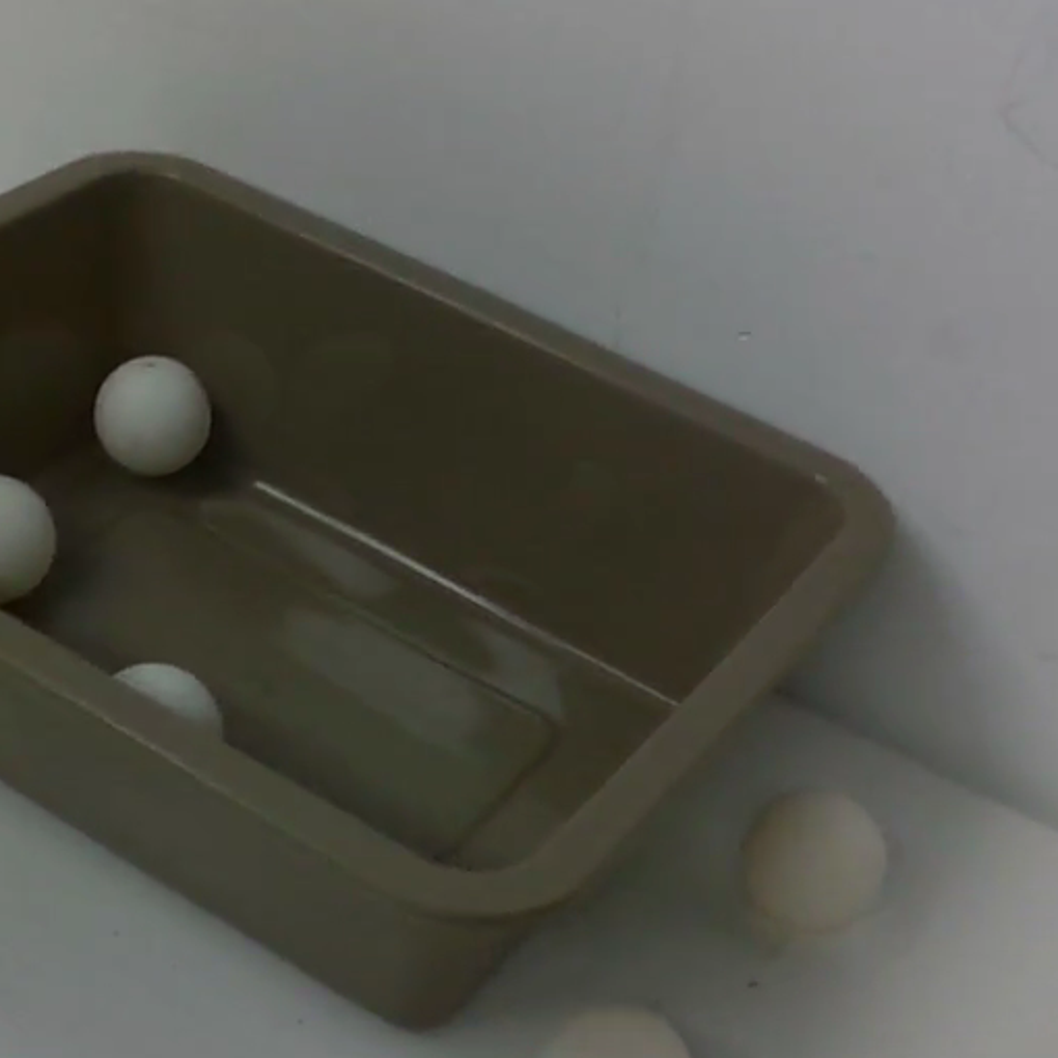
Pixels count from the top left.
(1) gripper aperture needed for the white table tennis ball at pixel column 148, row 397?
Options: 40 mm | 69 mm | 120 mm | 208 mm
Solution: 40 mm
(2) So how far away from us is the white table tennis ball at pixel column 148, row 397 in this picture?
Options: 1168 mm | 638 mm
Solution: 638 mm
